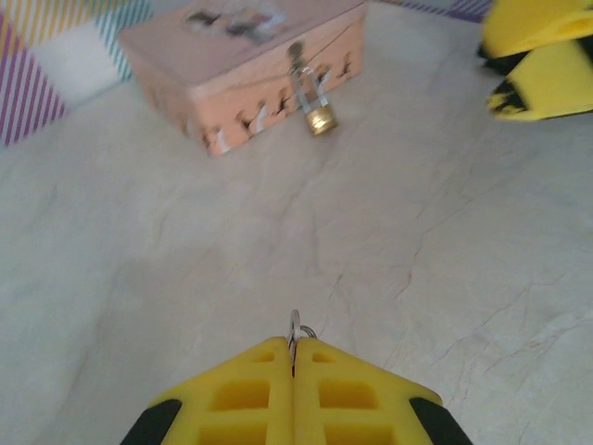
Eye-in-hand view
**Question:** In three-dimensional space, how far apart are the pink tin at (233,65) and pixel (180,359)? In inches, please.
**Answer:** Around 10.4 in.

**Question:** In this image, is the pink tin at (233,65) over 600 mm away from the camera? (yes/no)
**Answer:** No.

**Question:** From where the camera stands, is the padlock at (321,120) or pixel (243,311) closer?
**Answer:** Pixel (243,311).

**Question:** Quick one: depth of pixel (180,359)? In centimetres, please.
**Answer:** Around 25.9 cm.

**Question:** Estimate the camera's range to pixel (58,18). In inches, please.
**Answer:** Around 17.2 in.

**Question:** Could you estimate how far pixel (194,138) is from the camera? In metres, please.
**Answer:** Around 0.403 m.

